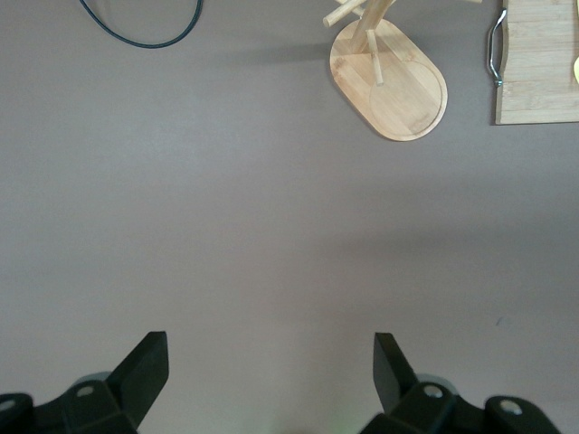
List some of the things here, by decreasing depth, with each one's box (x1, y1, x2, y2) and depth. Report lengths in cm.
- wooden mug tree: [323, 0, 448, 141], 57.2 cm
- wooden tray: [496, 0, 579, 124], 55.0 cm

